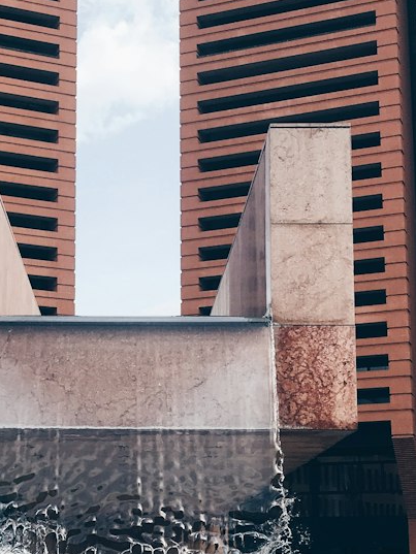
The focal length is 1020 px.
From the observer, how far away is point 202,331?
940cm

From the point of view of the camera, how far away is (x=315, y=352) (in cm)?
941

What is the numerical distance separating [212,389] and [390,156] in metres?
32.8

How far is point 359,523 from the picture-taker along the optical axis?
3951cm

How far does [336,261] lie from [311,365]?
98 cm

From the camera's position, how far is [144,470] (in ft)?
30.0

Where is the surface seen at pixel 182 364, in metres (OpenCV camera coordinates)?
(-0.24, 0.81, 9.36)

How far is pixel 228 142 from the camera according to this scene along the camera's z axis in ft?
146

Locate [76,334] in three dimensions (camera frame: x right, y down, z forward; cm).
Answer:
(-121, 53, 936)

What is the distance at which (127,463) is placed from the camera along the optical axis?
30.0 feet

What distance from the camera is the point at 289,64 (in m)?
44.4

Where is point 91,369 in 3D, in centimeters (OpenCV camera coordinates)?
(-107, 85, 928)

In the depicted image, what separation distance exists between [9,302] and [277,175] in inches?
150

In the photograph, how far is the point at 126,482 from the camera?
920cm

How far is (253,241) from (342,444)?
29.4 meters

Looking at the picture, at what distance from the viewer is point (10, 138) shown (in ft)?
141

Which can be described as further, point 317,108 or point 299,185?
point 317,108

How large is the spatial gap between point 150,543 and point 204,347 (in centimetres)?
231

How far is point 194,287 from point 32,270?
683 cm
